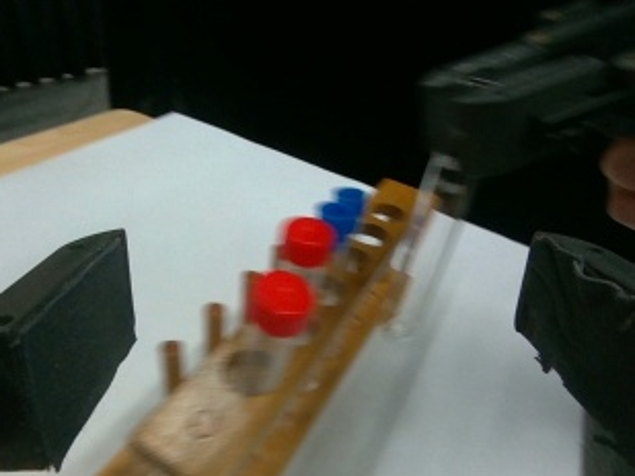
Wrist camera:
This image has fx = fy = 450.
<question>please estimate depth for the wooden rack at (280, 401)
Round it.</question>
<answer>The depth is 16 cm.</answer>
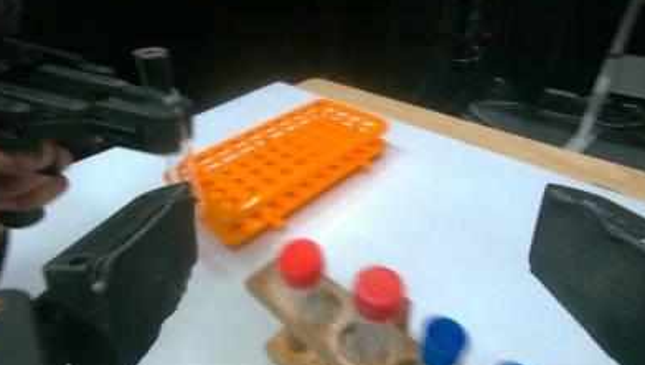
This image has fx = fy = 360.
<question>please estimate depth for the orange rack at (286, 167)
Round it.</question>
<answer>The depth is 37 cm.</answer>
